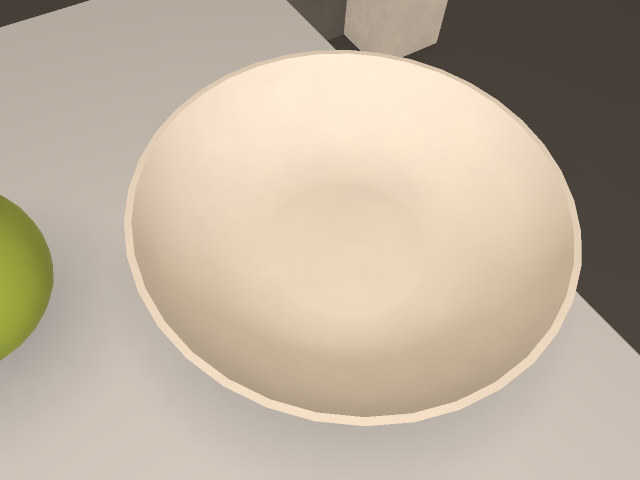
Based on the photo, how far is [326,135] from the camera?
294 mm

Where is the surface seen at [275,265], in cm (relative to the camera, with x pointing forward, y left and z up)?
(25.8, 2.2, -1.2)

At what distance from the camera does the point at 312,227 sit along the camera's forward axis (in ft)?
0.887

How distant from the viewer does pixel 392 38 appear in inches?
63.70

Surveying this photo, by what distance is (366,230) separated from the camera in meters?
0.271

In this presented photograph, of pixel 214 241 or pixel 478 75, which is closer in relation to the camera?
pixel 214 241

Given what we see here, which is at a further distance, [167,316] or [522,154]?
[522,154]

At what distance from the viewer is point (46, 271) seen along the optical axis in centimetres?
21.5

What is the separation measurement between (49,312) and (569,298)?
226mm

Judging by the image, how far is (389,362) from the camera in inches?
8.91

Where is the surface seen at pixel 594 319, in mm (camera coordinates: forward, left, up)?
(253, -132, -38)

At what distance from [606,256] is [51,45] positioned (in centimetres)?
135.1

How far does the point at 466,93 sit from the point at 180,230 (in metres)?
0.161

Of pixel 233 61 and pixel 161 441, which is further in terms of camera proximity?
pixel 233 61

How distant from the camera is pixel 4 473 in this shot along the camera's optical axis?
0.679 ft

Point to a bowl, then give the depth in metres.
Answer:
(353, 237), 0.268 metres

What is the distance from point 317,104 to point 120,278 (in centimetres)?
13.8

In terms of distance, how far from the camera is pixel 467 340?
0.227 m
